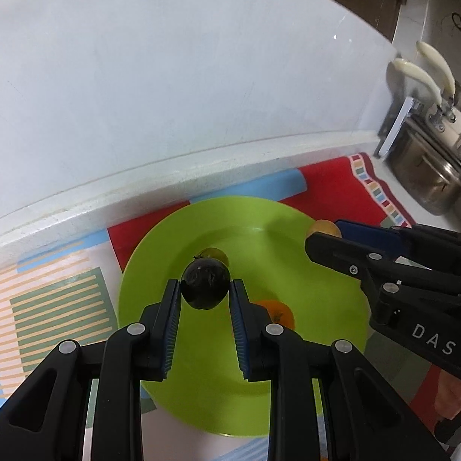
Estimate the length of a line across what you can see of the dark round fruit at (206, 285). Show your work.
Physical span ~ 2.6 cm
Edges: (193, 260), (217, 305)
Span in pixels = sqrt((217 - 193)**2 + (305 - 260)**2) = 51 px
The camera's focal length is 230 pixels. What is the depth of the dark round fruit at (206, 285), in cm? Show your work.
Distance from the camera = focal length * physical span / span in pixels = 230 * 2.6 / 51 = 11.7 cm
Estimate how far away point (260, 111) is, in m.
0.206
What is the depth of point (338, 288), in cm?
18.5
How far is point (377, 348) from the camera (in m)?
0.158
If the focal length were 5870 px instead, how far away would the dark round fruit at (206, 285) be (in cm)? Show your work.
Distance from the camera = focal length * physical span / span in pixels = 5870 * 2.6 / 51 = 299.3 cm
